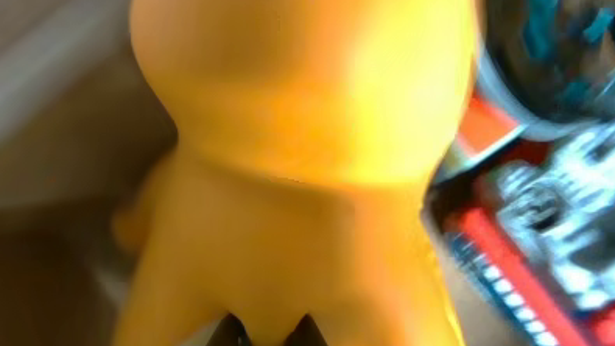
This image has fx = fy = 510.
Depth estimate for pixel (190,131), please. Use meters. 0.095 m
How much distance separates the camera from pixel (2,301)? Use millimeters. 130 mm
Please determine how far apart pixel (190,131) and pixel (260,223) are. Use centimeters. 2.2 cm
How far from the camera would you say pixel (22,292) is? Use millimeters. 143 mm
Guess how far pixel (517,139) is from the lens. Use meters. 0.138 m
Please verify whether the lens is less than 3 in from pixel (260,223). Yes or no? no
